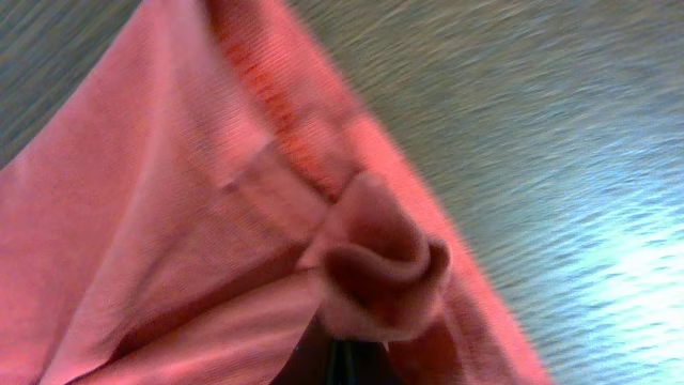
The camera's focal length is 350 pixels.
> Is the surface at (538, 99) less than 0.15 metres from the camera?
yes
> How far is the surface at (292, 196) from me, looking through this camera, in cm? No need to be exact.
approx. 9 centimetres
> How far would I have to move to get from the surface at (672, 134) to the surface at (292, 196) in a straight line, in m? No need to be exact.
approx. 0.09 metres
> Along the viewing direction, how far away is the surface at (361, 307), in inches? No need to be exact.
approx. 4 inches
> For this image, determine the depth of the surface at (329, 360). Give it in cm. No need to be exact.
approx. 6 centimetres
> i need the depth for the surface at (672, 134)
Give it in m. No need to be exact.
approx. 0.08 metres
